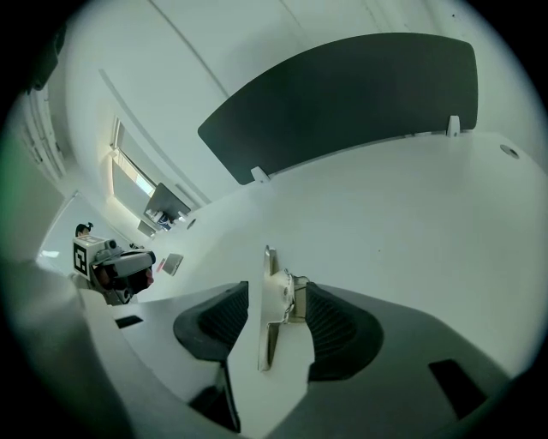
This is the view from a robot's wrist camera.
(1) What's the 3D distance the point at [217, 119] to the point at [287, 216]?
Solution: 334mm
(2) the point at [336, 214] vs the point at [217, 119], which is further away
Solution: the point at [217, 119]
(3) What is the distance between the point at [336, 214] and the point at [253, 220], measured point to point?
Solution: 195mm
(4) What's the depth of the point at [253, 220] in this frame?
Solution: 322mm
(5) How far apart, point to point, are the point at [330, 274] and the point at [220, 207]?
Solution: 491mm
(6) What is the distance between the camera and the point at [367, 246]?
Solution: 147mm
